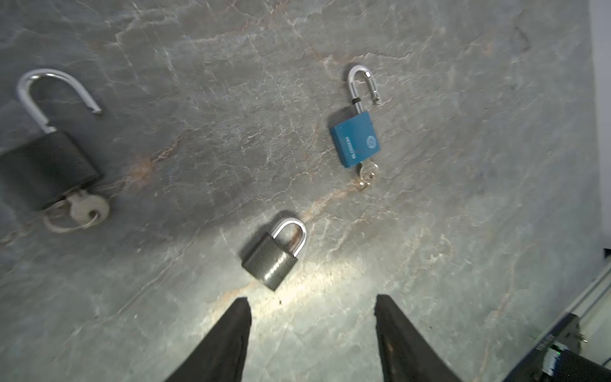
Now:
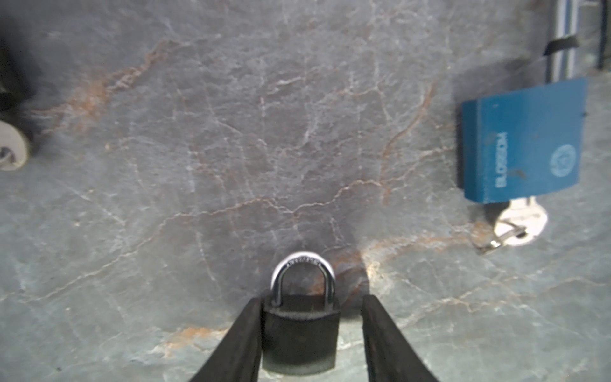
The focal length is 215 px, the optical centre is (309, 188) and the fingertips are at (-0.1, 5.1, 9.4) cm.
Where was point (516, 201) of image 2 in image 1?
[362, 162]
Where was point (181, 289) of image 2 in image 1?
[216, 268]
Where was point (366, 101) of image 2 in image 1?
[291, 136]
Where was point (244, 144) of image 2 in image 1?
[237, 171]
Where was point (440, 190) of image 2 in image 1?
[335, 168]
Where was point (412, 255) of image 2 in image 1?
[333, 203]
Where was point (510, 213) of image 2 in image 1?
[363, 168]
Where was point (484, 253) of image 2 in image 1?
[362, 191]
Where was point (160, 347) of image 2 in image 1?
[208, 316]
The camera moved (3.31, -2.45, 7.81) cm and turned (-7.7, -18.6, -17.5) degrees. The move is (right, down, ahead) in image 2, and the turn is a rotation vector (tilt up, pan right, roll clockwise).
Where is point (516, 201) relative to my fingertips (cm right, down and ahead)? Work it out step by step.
Match in image 1: (362, 162)
Lens distortion: small
Corrected for the turn = (362, 162) rotated by (7.7, 18.6, 17.5) degrees = (459, 158)
Shift in x = 459 - 516 = -57 px
Pixels from centre = 459 - 309 = 150 px
Depth = (focal length × move right - pixels from centre × move ahead) / shift = (215 × 3.31 - 150 × 7.81) / (-57) = (711.65 - 1171.5) / (-57) = -459.85 / (-57) = 8.1 cm
Right of the camera = (x - centre x) × depth / focal length = (516 - 309) × 8.1 / 215 = 7.8 cm
Down from the camera = (y - centre y) × depth / focal length = (201 - 188) × 8.1 / 215 = 0.5 cm
Offset = (right, down, depth) - fingertips = (7.8, 0.5, 8.1) - (-0.1, 5.1, 9.4) = (7.9, -4.6, -1.3) cm
Would the fingertips close on that exact spot? no
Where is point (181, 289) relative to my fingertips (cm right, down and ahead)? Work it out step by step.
Match in image 1: (216, 268)
Lens distortion: small
Corrected for the turn = (216, 268) rotated by (7.7, 18.6, 17.5) degrees = (279, 213)
Shift in x = 279 - 181 = 98 px
Pixels from centre = 279 - 309 = -30 px
Depth = (focal length × move right - pixels from centre × move ahead) / shift = (215 × 3.31 - (-30) × 7.81) / 98 = (711.65 - (-234.3)) / 98 = 945.95 / 98 = 9.7 cm
Right of the camera ≈ -5.8 cm
Down from the camera ≈ 4.3 cm
Offset = (right, down, depth) - fingertips = (-5.8, 4.3, 9.7) - (-0.1, 5.1, 9.4) = (-5.7, -0.8, 0.3) cm
Would the fingertips close on that exact spot? no
